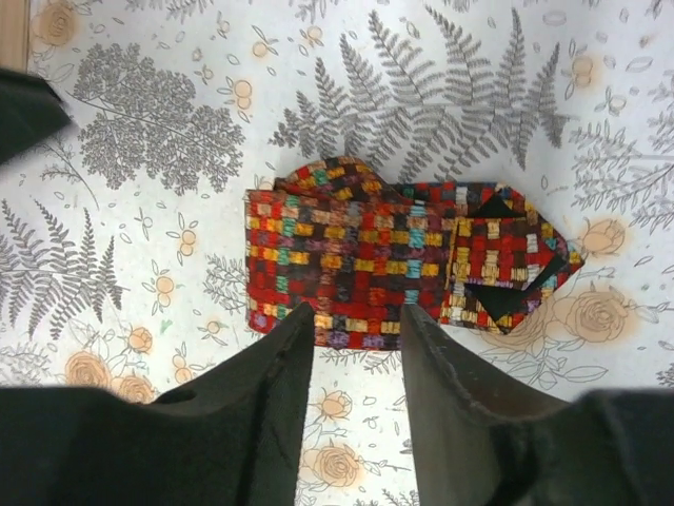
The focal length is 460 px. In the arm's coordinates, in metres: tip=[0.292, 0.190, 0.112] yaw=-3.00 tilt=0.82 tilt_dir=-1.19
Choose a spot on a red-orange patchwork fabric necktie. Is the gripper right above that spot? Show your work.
Red-orange patchwork fabric necktie: pixel (367, 247)
Spot straight below the gripper: (385, 293)
Offset right in the picture ≈ -0.008 m
Offset up in the picture ≈ 0.019 m
Picture right, in the arm's axes = (cos(yaw), sin(yaw)) = (cos(-3.00), sin(-3.00)) = (-0.990, -0.141)
Picture up, in the arm's axes = (-sin(yaw), cos(yaw)) = (0.141, -0.990)
Move = offset right × picture right + offset up × picture up = -0.008 × (-0.990, -0.141) + 0.019 × (0.141, -0.990) = (0.011, -0.018) m
Goal = tip + move = (0.292, 0.190) + (0.011, -0.018) = (0.303, 0.172) m
Length of the move = √(0.011² + (-0.018)²) = 0.021 m
Lined up (within 0.02 m)? 0.021 ≥ 0.02, so no
